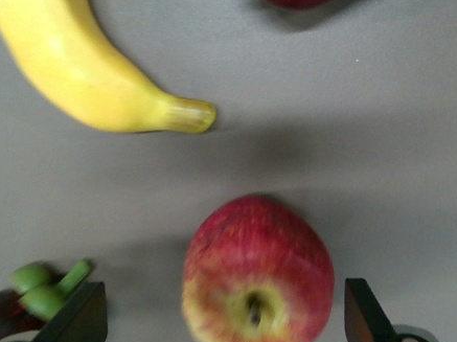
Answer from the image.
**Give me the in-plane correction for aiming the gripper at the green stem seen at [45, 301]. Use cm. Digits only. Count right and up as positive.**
-10, -3

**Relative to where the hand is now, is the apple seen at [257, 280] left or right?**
right

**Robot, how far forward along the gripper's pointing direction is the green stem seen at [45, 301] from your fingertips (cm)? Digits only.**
4

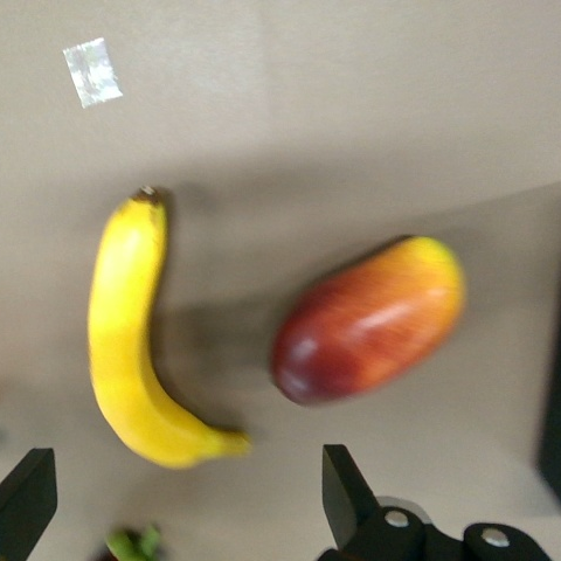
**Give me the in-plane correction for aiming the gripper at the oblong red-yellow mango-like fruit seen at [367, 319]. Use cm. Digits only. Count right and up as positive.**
+9, +4

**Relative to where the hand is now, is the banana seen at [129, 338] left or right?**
left

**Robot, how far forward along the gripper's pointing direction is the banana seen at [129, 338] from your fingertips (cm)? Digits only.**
10

